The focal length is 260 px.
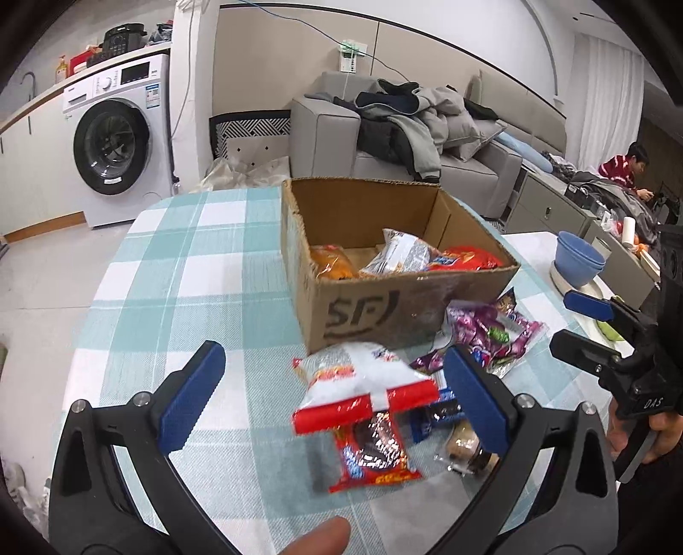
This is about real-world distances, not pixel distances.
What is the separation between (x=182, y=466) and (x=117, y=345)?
146 millimetres

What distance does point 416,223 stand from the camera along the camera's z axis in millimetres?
345

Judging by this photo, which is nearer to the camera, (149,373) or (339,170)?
(149,373)

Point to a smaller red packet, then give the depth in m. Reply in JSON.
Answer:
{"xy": [376, 457], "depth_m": 0.145}

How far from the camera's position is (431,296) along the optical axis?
0.672 ft

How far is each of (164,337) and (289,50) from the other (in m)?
1.77

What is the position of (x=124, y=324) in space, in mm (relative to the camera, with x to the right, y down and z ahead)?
(-232, 62, 218)

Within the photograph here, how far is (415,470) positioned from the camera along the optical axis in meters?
0.14

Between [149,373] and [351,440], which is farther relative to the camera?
[149,373]

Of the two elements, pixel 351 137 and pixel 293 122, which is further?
pixel 293 122

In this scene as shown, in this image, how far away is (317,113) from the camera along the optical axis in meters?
0.94

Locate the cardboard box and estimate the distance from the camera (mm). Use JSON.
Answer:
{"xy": [410, 308], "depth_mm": 207}

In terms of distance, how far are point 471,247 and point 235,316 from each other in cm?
26.7

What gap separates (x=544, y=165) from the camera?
154.4 cm

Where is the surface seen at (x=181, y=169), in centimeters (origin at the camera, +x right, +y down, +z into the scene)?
(-75.9, -49.4, 108.4)

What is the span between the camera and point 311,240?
323 millimetres

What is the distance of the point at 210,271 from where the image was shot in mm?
298

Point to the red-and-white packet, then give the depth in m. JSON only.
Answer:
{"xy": [354, 384], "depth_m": 0.145}

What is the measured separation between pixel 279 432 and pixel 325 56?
1882 mm

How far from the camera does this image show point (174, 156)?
1.03 metres

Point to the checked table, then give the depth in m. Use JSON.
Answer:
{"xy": [179, 265], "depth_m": 0.299}
